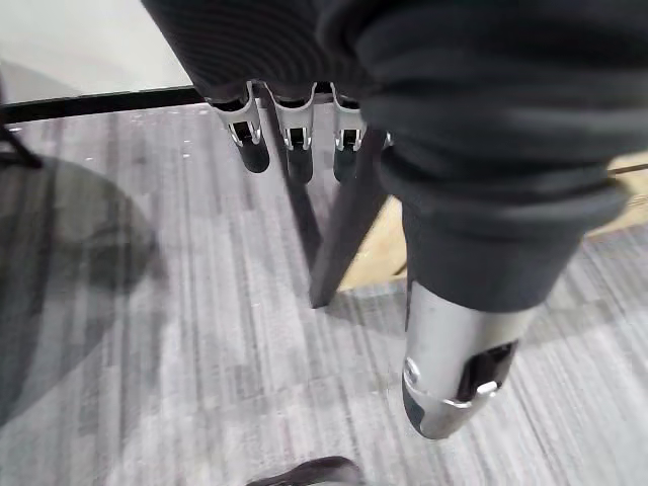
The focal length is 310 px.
1. Tell me the distance between the camera and the surface at 185,449. Measure in metres. Use a full sentence.
The depth of the surface at 185,449 is 0.480 m.
2. Please verify whether the lens is less than 0.05 m from the surface at 424,229.
Nope.
3. Estimate depth: the surface at 464,468. Measure in metres. Use a full sentence.
The camera sees the surface at 464,468 at a depth of 0.509 m.
4. What is the direct line distance between the surface at 94,159 and the surface at 210,119 in metres? Use a full sentence.
The surface at 210,119 lies at a distance from the surface at 94,159 of about 0.275 m.
5. Looking at this photo, what's the depth of the surface at 210,119 in metres? Use a full sentence.
In camera coordinates, the surface at 210,119 has a depth of 0.783 m.
6. If you stretched a string from the surface at 464,468 straight to the surface at 253,385, how long would it be in metres? Use a full sentence.
Measured point to point, the surface at 464,468 and the surface at 253,385 are 0.378 m apart.
7. How far is the surface at 424,229 from the surface at 267,392 in metres? Use a full sentence.
The surface at 424,229 and the surface at 267,392 are 0.535 m apart.
